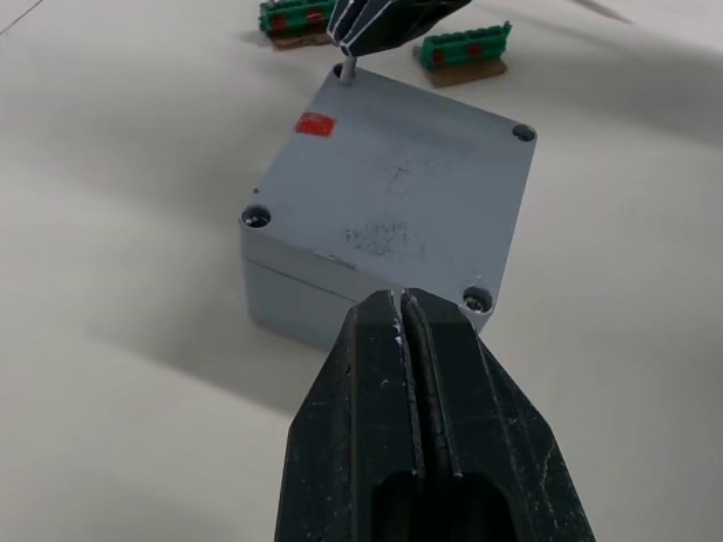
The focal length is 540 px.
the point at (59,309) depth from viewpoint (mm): 188
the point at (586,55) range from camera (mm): 313
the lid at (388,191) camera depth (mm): 162
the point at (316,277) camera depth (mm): 156
